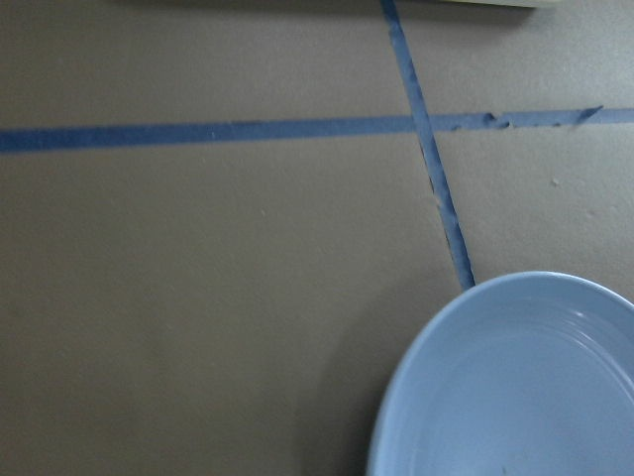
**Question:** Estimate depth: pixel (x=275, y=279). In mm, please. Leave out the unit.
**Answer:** 232

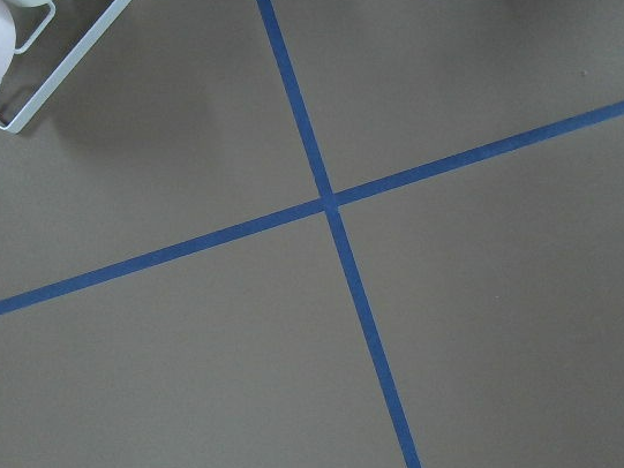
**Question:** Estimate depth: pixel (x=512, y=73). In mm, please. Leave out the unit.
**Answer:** 387

